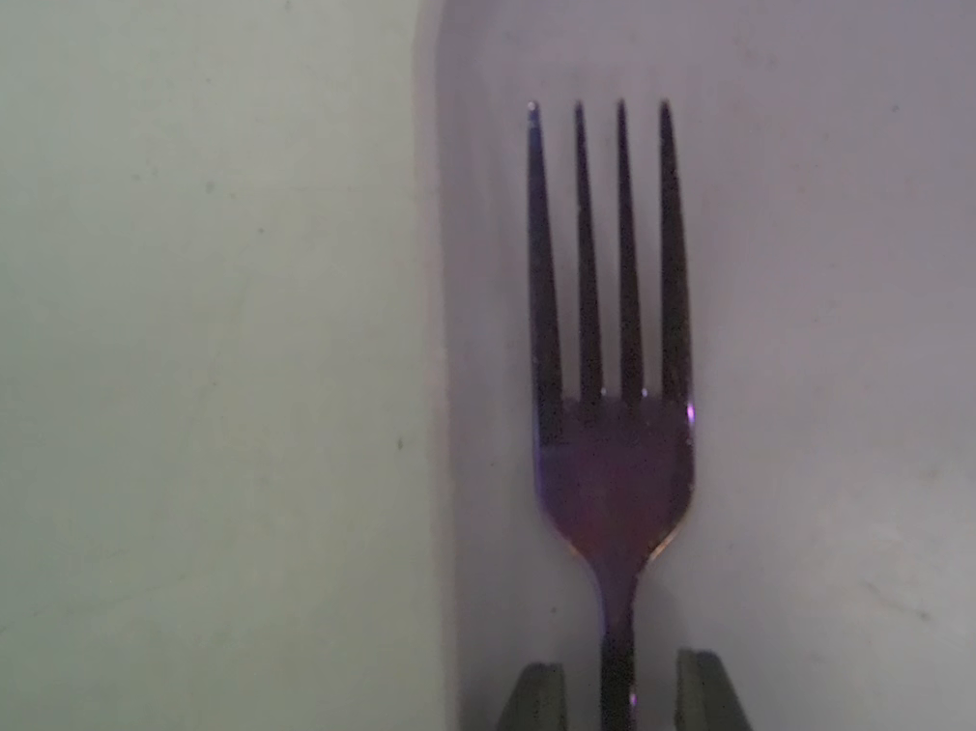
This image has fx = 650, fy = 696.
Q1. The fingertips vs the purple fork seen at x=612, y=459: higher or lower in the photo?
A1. lower

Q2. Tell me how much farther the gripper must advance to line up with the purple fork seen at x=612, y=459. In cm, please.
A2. 1.2

